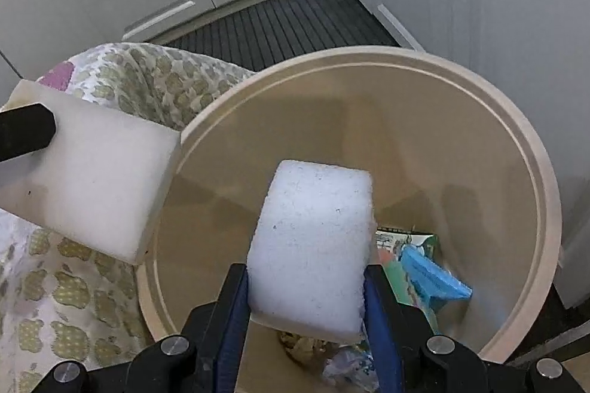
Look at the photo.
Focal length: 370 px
Query: What's the as-the-crow-flies distance from the open bin at <544, 189> to the smaller white foam block at <314, 237>, in centimetres? Leave out the unit.
Result: 14
Query: which is deeper the smaller white foam block at <314, 237> or the open bin at <544, 189>
Result: open bin
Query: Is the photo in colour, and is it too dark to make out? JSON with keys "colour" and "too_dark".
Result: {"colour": true, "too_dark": false}
Query: Would a 2.1 cm slot accommodate the smaller white foam block at <314, 237> widthwise?
Result: no
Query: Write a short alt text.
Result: A black gripper holds a white block over a round beige bin with some rubbish in it.
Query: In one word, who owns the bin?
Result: Unknown
